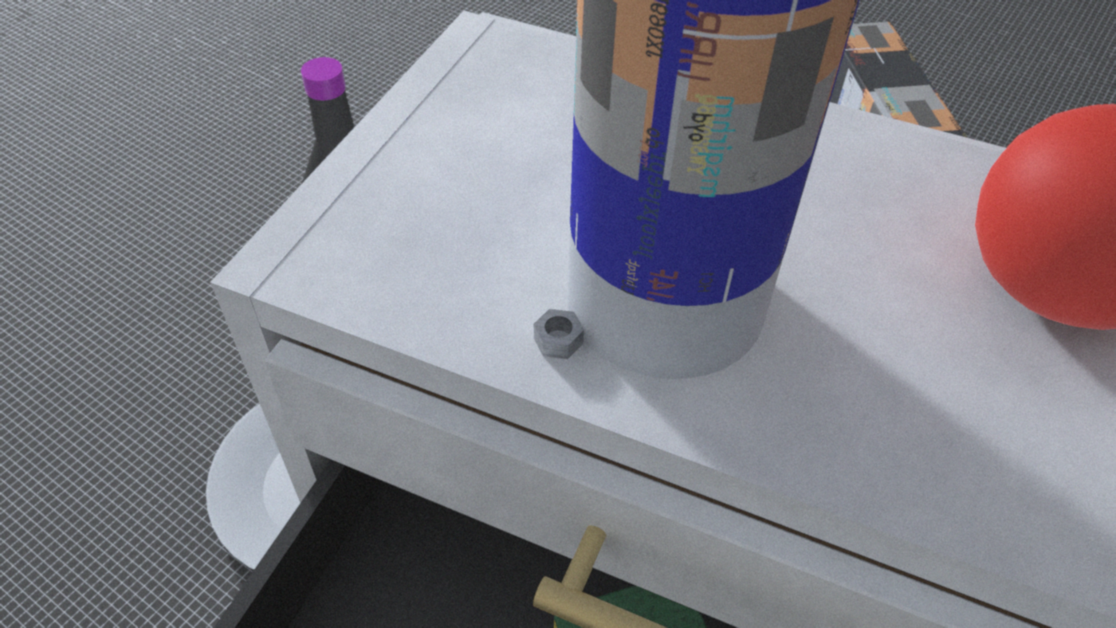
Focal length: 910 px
What's the range from the camera to the nut at (x=558, y=323)? Tell me briefly.
Roughly 33.7 centimeters from the viewpoint.
Would you say pixel (x=237, y=482) or pixel (x=963, y=461) is farther from the camera? Tell me briefly.
Farther: pixel (x=237, y=482)
I need the actual distance from pixel (x=311, y=79) to the nut at (x=558, y=323), not the on-screen one. Tell me briefly.
Around 41.2 centimeters.
Pixel (x=893, y=374) is how far from the camera? Tell me briefly.
Estimated at 32.9 centimeters.
